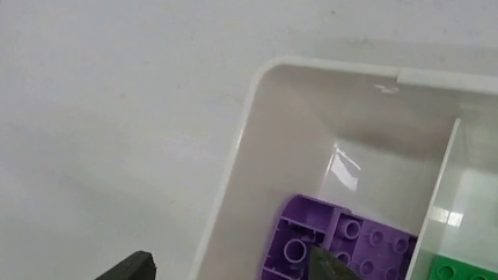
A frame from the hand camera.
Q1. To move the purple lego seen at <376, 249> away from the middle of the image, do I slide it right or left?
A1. right

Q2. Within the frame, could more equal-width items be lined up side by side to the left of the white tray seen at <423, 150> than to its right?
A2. yes

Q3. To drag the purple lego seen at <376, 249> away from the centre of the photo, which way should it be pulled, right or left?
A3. right

